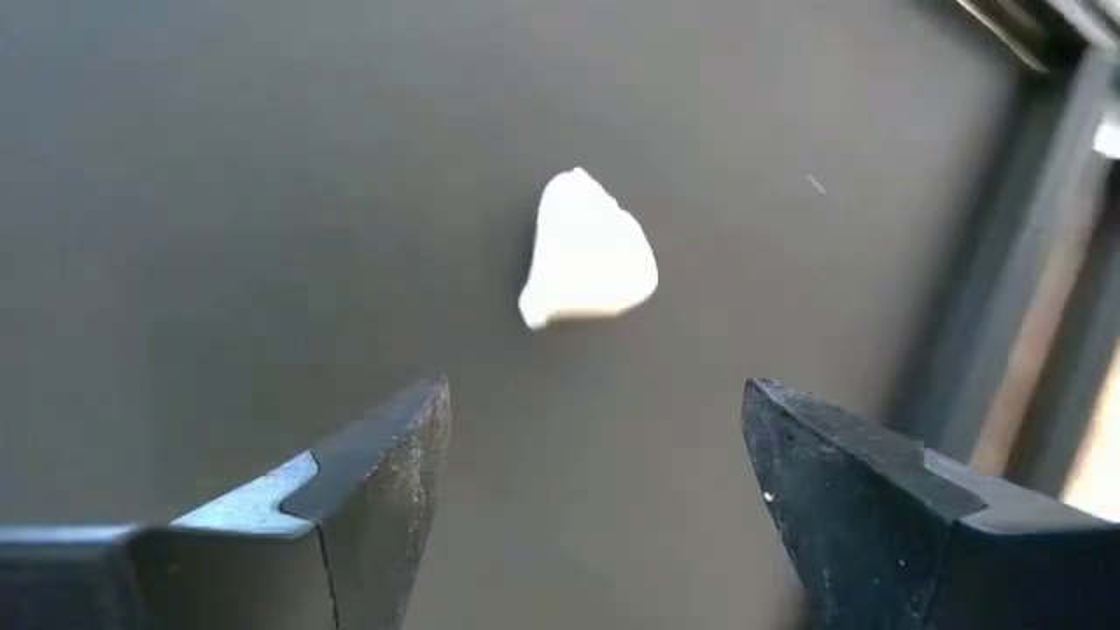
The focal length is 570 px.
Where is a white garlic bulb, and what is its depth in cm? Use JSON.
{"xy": [587, 254], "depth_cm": 15.3}
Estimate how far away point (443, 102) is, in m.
0.150
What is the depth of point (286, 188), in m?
0.139
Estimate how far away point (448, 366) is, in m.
0.157
